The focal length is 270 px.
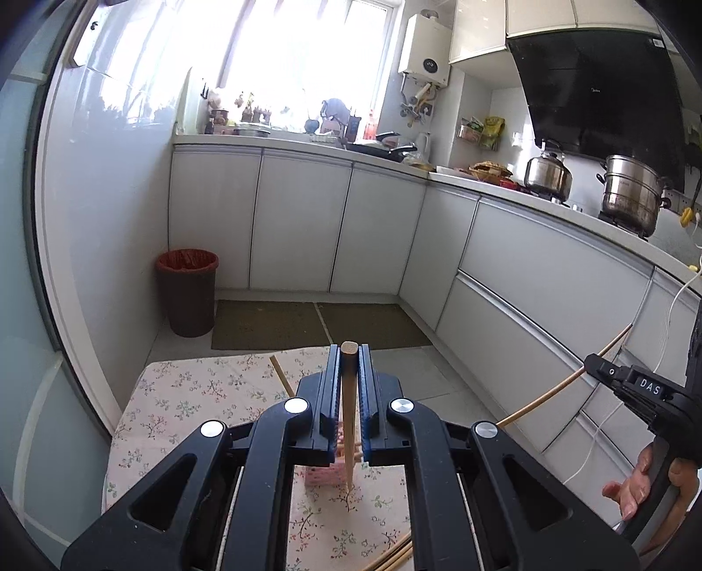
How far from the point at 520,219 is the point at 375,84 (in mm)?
1444

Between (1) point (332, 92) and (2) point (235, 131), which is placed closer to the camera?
(2) point (235, 131)

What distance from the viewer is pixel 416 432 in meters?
0.06

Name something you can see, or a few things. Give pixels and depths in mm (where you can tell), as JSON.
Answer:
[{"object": "red liner", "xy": [188, 259], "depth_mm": 988}, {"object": "floral-cloth table", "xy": [197, 395], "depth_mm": 439}, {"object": "wooden chopstick", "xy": [349, 408]}, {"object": "pink utensil holder", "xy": [324, 476], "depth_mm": 323}]

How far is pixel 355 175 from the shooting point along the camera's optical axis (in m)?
1.14

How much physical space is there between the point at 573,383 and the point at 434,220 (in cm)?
93.2

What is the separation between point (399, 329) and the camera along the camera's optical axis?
4.382 ft

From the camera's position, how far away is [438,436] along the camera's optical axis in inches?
2.38

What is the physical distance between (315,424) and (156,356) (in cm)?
103.5

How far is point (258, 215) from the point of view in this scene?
1088 millimetres

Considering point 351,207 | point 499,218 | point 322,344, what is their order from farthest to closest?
point 351,207 > point 322,344 > point 499,218

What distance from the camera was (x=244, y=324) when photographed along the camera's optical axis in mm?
1109

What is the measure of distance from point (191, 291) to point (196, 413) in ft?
1.92

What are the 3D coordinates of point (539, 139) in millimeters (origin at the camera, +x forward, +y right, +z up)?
(1001, 984, 771)

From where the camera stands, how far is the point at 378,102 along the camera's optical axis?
4.946 ft

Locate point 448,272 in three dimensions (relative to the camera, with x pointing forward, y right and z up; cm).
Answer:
(112.4, 42.1, 6.1)

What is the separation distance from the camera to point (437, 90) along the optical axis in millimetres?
1460

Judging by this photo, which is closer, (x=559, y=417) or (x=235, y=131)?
(x=559, y=417)
